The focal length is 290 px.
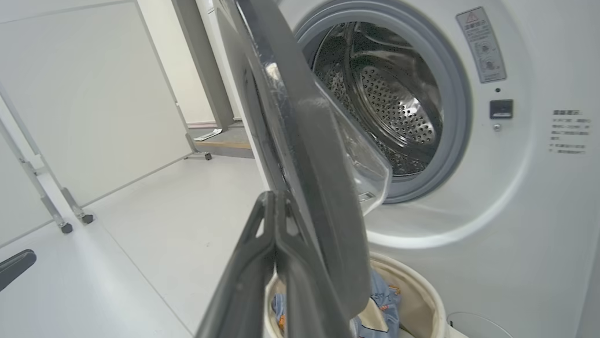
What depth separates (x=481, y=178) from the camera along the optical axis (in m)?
0.391

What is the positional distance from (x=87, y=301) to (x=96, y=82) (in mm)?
1396

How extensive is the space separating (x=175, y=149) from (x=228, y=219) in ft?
3.742

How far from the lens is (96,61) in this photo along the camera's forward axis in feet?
5.449

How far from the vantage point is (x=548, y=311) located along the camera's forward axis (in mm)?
394

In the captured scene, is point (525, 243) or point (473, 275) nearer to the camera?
point (525, 243)

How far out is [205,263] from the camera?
1037 millimetres

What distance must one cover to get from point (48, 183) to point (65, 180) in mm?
92

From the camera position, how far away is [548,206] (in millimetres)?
340

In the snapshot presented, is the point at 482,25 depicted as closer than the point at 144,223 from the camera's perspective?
Yes

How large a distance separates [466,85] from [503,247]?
0.718ft

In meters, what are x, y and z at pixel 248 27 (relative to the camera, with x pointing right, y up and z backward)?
(-0.034, 0.092, -0.179)

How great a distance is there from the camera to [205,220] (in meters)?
1.333

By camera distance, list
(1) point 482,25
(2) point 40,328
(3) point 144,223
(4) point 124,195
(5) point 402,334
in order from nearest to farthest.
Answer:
(1) point 482,25
(5) point 402,334
(2) point 40,328
(3) point 144,223
(4) point 124,195

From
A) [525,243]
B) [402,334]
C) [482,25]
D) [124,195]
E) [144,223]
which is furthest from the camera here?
[124,195]

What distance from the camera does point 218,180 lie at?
5.839 ft

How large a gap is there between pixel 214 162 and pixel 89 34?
113.6 cm

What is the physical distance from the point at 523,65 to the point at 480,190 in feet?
0.548

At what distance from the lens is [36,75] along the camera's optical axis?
1.452 meters

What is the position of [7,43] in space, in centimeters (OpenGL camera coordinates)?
(-155.2, 66.5, -130.3)

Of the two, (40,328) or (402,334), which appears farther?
(40,328)

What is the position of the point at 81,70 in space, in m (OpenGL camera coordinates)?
(-1.370, 0.614, -1.623)

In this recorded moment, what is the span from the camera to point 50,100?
1.537 metres
